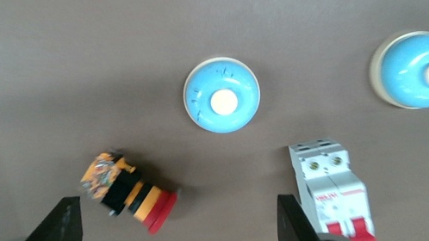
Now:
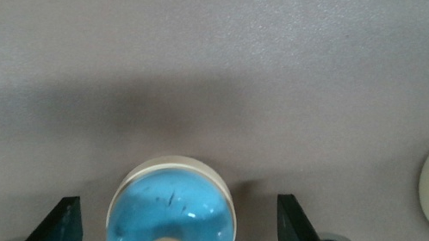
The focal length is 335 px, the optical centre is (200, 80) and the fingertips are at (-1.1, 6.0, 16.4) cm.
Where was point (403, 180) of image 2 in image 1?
[359, 67]
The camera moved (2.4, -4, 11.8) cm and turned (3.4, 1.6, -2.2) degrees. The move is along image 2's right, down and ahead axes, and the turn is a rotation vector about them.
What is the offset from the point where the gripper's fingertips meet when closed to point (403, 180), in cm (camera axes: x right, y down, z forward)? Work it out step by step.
Match in image 1: (359, 67)
Lens distortion: small
Without the rotation = (359, 67) rotated by (-3.4, -1.6, 2.2) degrees = (348, 93)
Parallax in y = 93 − 180 = -87 px
Pixels from centre = 93 − 80 = 13 px
Depth = (focal length × move down − pixels from centre × move ahead) / parallax = (335 × (-4) − 13 × 11.8) / (-87) = (-1340 − 153.4) / (-87) = -1493.4 / (-87) = 17.2 cm
Right of the camera ≈ 10.6 cm
Down from the camera ≈ 5.2 cm
Offset = (right, down, depth) − fingertips = (10.6, 5.2, 17.2) − (-1.1, 6.0, 16.4) = (11.7, -0.8, 0.8) cm
Would the fingertips close on that exact spot? no
